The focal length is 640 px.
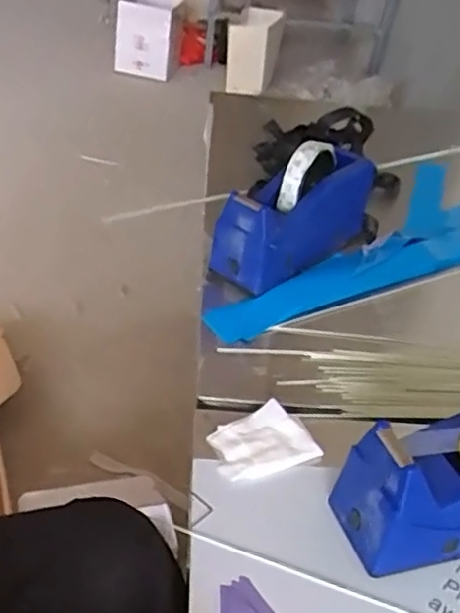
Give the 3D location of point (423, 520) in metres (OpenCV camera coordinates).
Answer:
(0.123, 0.136, 0.404)

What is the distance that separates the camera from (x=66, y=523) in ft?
1.312

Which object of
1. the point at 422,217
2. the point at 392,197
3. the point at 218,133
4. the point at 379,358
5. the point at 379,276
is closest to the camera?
the point at 379,358

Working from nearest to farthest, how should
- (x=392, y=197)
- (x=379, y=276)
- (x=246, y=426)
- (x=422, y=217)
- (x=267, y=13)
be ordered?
1. (x=246, y=426)
2. (x=379, y=276)
3. (x=422, y=217)
4. (x=392, y=197)
5. (x=267, y=13)

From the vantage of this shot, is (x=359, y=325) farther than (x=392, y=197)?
No

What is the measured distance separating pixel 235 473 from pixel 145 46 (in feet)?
7.887

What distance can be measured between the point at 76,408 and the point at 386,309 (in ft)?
2.847

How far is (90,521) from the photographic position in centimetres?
41.0

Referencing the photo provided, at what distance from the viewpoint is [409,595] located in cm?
42.1

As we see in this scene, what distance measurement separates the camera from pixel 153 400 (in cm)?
132.1

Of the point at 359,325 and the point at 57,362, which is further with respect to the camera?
the point at 57,362

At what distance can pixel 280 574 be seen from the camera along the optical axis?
0.425 metres

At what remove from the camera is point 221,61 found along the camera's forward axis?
2.640 m

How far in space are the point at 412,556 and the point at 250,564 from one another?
0.359 feet

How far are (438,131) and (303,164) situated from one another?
24.66 inches

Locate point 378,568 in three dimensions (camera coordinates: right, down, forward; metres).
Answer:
(0.098, 0.173, 0.415)

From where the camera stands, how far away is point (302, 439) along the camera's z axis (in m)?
0.516

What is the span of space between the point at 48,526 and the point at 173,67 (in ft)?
8.569

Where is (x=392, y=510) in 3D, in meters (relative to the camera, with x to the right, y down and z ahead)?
(0.101, 0.127, 0.394)

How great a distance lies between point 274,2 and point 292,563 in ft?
8.237

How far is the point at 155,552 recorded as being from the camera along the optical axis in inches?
16.13

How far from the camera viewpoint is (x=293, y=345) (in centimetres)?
62.7

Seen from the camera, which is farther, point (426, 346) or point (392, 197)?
point (392, 197)
